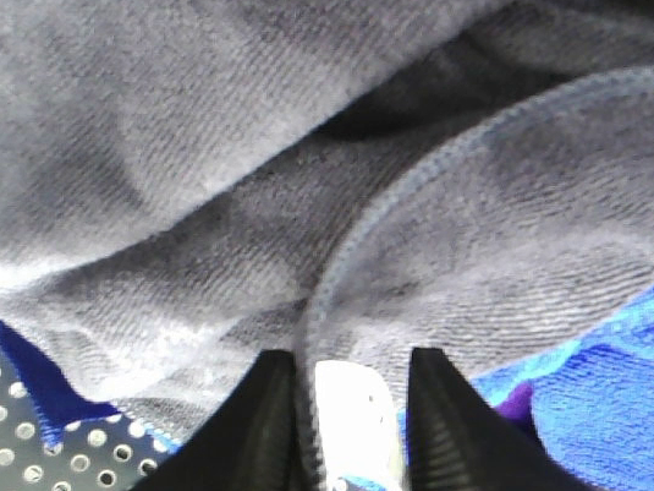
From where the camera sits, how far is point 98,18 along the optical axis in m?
0.114

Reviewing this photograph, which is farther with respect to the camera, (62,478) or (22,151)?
(62,478)

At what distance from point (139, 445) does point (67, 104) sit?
6.03 inches

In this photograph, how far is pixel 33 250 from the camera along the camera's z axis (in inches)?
4.99

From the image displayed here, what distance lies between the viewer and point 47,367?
0.711 ft

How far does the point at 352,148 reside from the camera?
0.121 metres

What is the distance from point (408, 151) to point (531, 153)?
23 millimetres

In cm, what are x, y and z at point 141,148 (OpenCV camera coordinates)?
(-3.6, -1.9, 12.0)

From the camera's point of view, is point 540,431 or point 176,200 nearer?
point 176,200

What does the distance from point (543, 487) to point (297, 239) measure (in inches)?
2.68

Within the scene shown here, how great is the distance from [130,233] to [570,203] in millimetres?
88

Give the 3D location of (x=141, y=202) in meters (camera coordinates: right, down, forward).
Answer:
(-0.038, -0.009, 0.124)

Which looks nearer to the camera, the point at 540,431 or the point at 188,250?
the point at 188,250

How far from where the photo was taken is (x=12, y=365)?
0.212m

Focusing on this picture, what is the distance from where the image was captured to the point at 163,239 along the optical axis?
0.135 meters

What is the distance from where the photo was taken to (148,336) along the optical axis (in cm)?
13.9

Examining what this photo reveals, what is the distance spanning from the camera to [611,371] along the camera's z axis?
0.528 ft

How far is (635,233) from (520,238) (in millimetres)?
21

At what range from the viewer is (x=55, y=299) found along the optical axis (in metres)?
0.143

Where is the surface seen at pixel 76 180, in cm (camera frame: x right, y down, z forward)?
(-5.0, -1.3, 12.3)

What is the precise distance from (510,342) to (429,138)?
0.051 m
